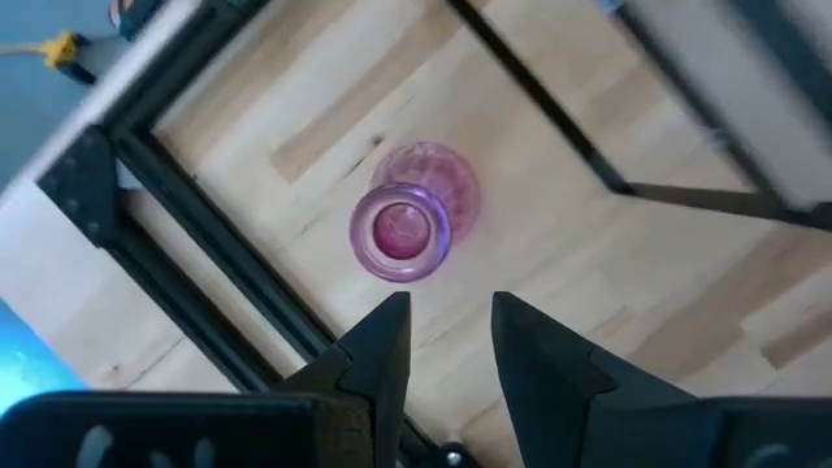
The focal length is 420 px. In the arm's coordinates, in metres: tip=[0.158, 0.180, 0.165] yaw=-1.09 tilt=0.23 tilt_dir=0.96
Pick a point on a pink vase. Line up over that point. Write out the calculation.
Pink vase: at (417, 212)
Going straight down, the gripper lands at: (464, 229)
Gap right in the picture ≈ -0.014 m
Gap up in the picture ≈ 0.023 m
Picture right, in the arm's axes = (cos(yaw), sin(yaw)) = (cos(-1.09), sin(-1.09)) = (0.462, -0.887)
Picture up, in the arm's axes = (-sin(yaw), cos(yaw)) = (0.887, 0.462)
Move = gap right × picture right + gap up × picture up = -0.014 × (0.462, -0.887) + 0.023 × (0.887, 0.462) = (0.014, 0.023) m
Target = tip + move = (0.158, 0.180) + (0.014, 0.023) = (0.172, 0.203) m
Distance to move = √(0.014² + 0.023²) = 0.027 m
Lined up already (within 0.02 m)? 0.027 ≥ 0.02, so no
